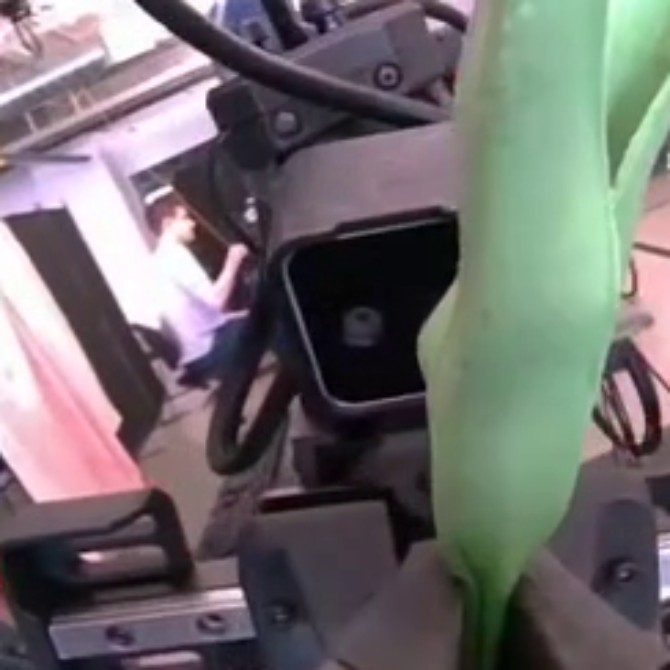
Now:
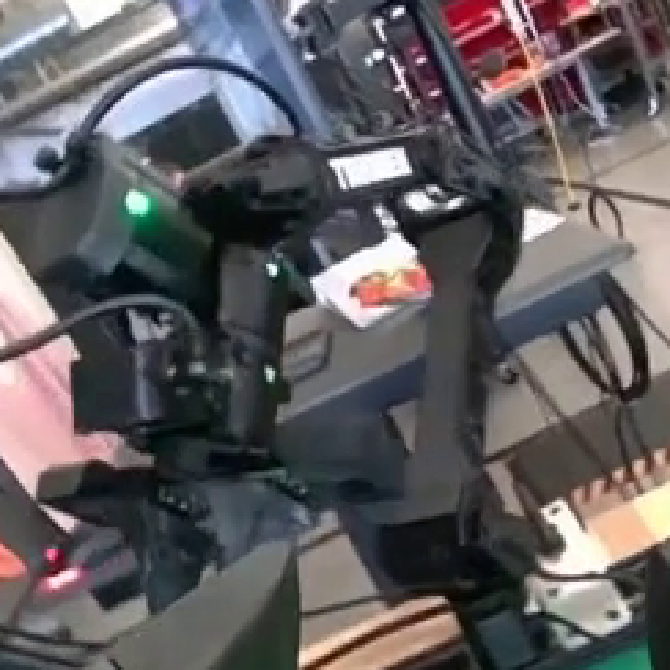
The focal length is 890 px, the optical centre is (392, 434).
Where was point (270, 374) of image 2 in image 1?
moved
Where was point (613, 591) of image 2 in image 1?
hidden
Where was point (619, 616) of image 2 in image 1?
hidden
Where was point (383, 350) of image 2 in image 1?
hidden
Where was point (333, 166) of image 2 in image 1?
hidden
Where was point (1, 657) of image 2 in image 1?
out of view
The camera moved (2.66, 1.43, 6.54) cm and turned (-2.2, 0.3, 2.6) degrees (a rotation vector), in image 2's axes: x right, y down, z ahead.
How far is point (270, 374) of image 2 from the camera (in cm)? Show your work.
Same point in image 1: it moved, so can't triangulate
Estimated depth ~ 43.7 cm
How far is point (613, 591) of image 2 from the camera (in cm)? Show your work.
Same point in image 1: hidden, so can't triangulate
Estimated depth ~ 63.5 cm
